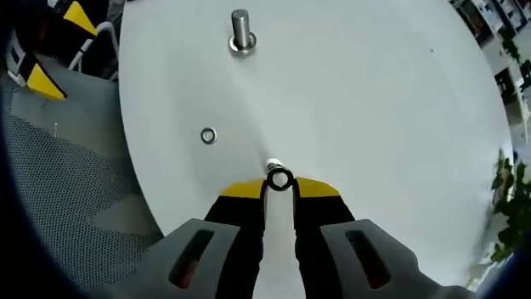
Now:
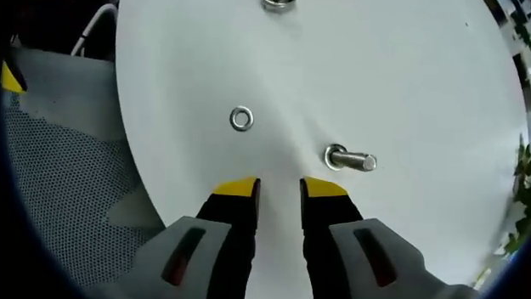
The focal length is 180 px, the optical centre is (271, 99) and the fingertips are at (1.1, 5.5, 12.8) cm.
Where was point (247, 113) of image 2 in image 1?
[212, 131]
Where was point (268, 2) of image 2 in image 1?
[234, 49]
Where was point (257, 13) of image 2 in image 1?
[224, 56]
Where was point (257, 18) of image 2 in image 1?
[225, 61]
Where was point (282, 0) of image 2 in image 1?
[244, 48]
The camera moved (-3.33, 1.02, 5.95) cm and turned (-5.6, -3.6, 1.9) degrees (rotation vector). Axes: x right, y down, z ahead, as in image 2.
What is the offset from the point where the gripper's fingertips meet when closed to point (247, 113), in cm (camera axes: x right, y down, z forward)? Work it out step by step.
Same point in image 1: (212, 131)
Lens distortion: too large to triangulate
Depth by eye ≈ 14.4 cm
Right of the camera = (x − centre x) × depth ÷ focal length = (247 − 271) × 14.4 ÷ 180 = -1.9 cm
Down from the camera = (y − centre y) × depth ÷ focal length = (113 − 99) × 14.4 ÷ 180 = 1.1 cm
From the fingertips = (right, down, depth) − fingertips = (-1.9, 1.1, 14.4) − (1.1, 5.5, 12.8) = (-3.0, -4.4, 1.6) cm
Between the fingers? no
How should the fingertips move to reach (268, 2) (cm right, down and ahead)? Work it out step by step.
Same point in image 1: (234, 49)
Lens distortion: too large to triangulate
Depth by eye ≈ 15.5 cm
Right of the camera ≈ -0.3 cm
Down from the camera ≈ -9.4 cm
From the fingertips = (right, down, depth) − fingertips = (-0.3, -9.4, 15.5) − (1.1, 5.5, 12.8) = (-1.4, -14.9, 2.7) cm
Between the fingers? no
